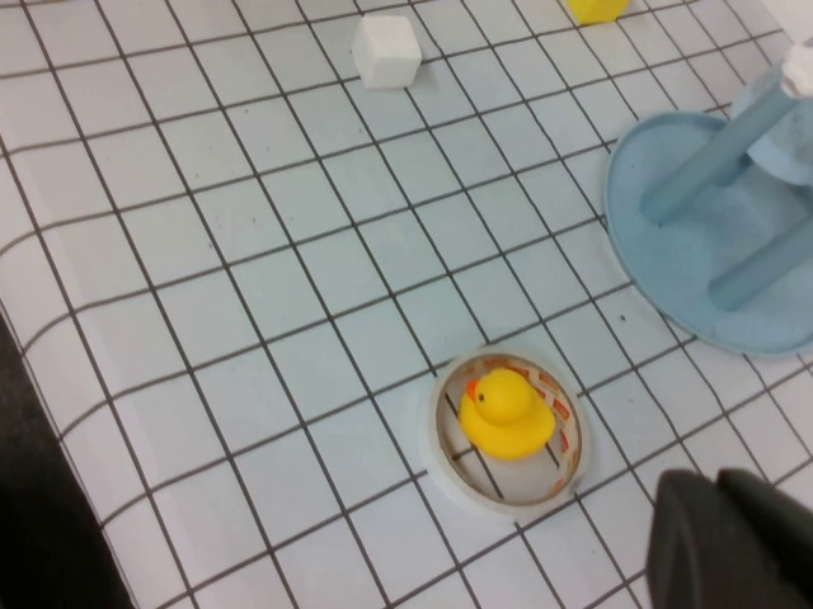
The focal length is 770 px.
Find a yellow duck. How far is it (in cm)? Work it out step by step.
Position in the image: (506, 419)
Edge pixels: (474, 379), (532, 453)
Size in the image = sqrt((532 - 474)**2 + (453 - 379)**2) = 94 px
True size ~ 4.5 cm
Depth = focal length * true size / size in the image = 770 * 4.5 / 94 = 36.9 cm
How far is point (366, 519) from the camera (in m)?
0.357
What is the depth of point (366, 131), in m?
0.446
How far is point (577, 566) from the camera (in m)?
0.377
